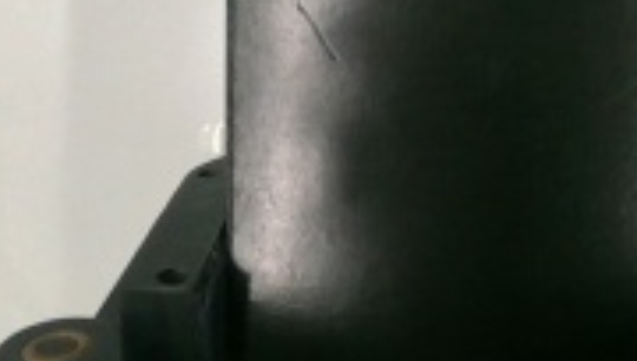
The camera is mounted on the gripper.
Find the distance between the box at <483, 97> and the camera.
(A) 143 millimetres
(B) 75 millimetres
B

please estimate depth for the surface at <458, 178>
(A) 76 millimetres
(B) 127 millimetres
A

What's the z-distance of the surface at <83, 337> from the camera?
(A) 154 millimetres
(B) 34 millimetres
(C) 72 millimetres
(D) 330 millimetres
C

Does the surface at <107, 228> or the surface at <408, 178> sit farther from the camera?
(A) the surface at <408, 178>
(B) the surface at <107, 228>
B

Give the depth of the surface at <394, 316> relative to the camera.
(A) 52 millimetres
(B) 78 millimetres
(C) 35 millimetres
B

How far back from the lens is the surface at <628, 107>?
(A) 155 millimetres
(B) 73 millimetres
B

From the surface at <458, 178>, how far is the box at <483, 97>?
8 millimetres

